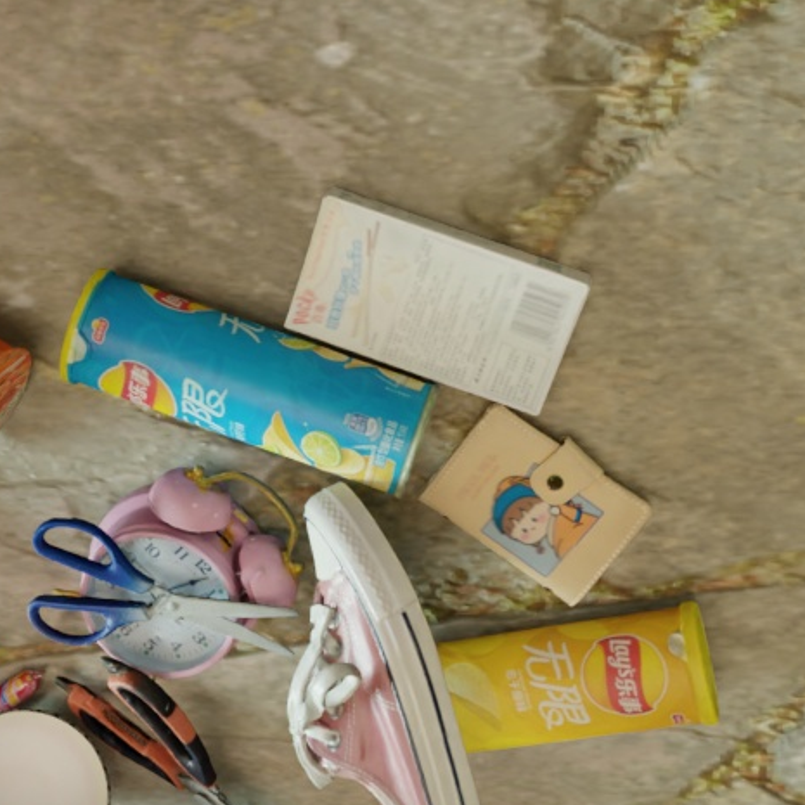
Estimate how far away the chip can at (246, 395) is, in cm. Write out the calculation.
Opposite edges: (70, 319), (420, 438)
Physical size across the view ≈ 21.5 cm
Size in pixels = √((420 - 70)² + (438 - 319)²) = 370 px
Focal length ≈ 1590 px
Depth = focal length · physical size / size in pixels = 1590 · 21.5 / 370 = 92.4 cm
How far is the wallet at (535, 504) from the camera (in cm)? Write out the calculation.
Opposite edges: (459, 444), (618, 555)
Physical size across the view ≈ 11.4 cm
Size in pixels = √((618 - 459)² + (555 - 444)²) = 194 px
Depth = focal length · physical size / size in pixels = 1590 · 11.4 / 194 = 93.4 cm
